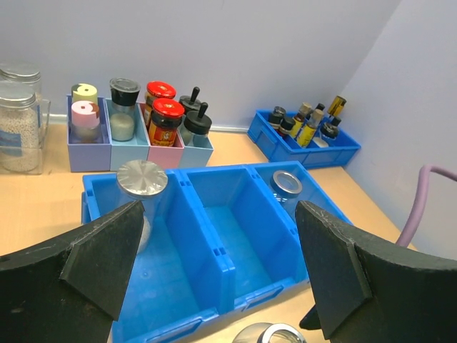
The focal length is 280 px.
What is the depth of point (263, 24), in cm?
68.3
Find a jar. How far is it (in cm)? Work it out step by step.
Pixel: (167, 110)
Edges: (162, 145), (169, 99)
Apparent span = √((169 - 162)² + (145 - 99)²) = 47 px
Real span ≈ 9.7 cm
Depth = focal length · real span / apparent span = 280 · 9.7 / 47 = 57.8 cm
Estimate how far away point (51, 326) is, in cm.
7.5
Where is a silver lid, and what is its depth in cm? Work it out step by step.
Pixel: (141, 179)
Edges: (117, 179), (167, 179)
Apparent span = 167 - 117 = 50 px
Real span ≈ 6.5 cm
Depth = focal length · real span / apparent span = 280 · 6.5 / 50 = 36.4 cm
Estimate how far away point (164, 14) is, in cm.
58.2
